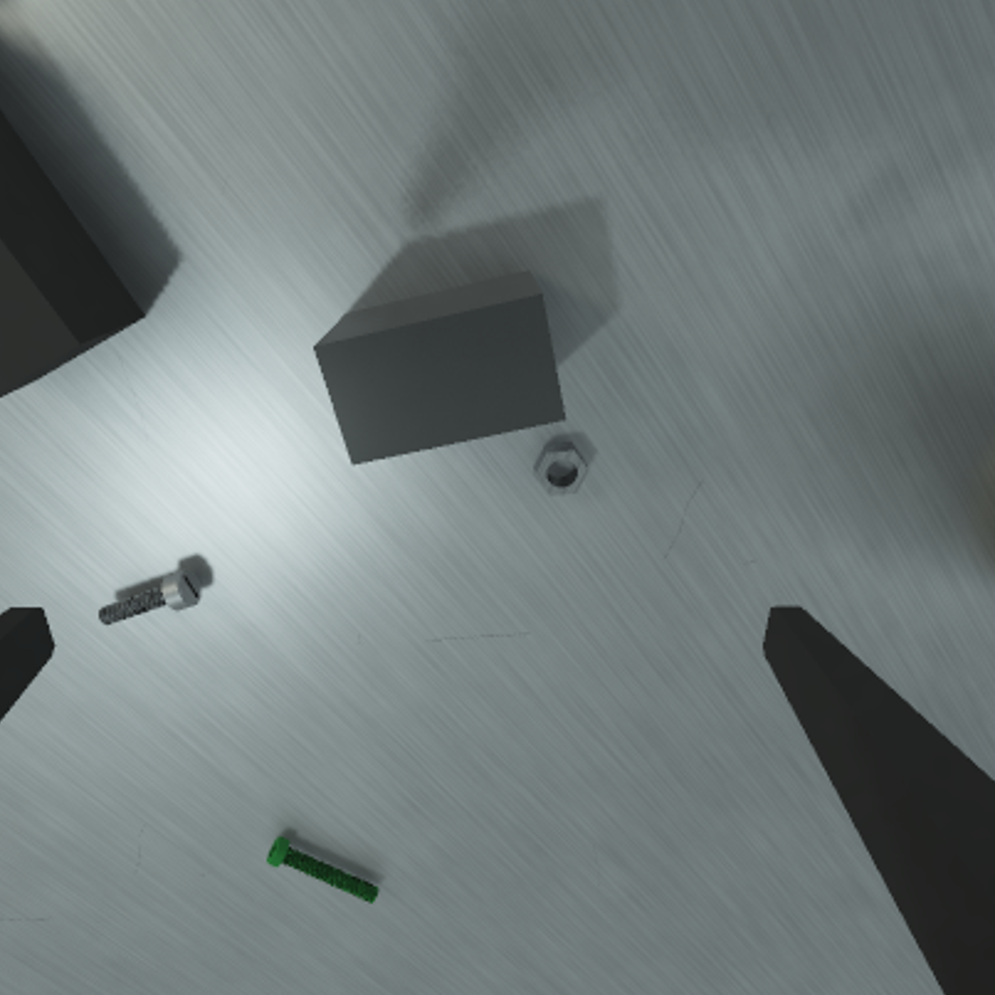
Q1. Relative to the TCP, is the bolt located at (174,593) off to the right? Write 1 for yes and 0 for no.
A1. 0

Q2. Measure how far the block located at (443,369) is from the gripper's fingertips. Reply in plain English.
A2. The Euclidean distance from the gripper fingertips to the block located at (443,369) is 0.066 meters.

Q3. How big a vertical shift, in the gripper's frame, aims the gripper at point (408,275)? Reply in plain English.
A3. The gripper-frame vertical offset from the gripper line to point (408,275) comes out to 0.031 meters up.

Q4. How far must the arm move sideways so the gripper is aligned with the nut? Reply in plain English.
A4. The left/right gap between the gripper fingers and the nut measures 0.033 meters right.

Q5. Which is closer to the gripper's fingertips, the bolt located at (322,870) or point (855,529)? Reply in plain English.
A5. Looking at the bolt located at (322,870) and point (855,529), the one closer to the robot's fingers is point (855,529).

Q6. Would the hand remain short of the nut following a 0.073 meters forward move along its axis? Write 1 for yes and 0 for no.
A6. 1

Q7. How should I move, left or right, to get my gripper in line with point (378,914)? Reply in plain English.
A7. Point (378,914) lies to the gripper's left.

